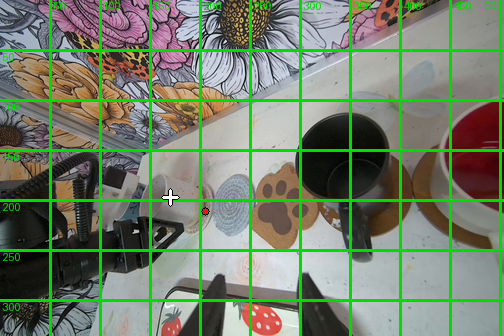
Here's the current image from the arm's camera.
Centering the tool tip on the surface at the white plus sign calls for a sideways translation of 15.7 cm left.
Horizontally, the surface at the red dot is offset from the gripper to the left.
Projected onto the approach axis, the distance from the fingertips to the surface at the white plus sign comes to 22.6 cm.
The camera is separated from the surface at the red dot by 40.4 cm.
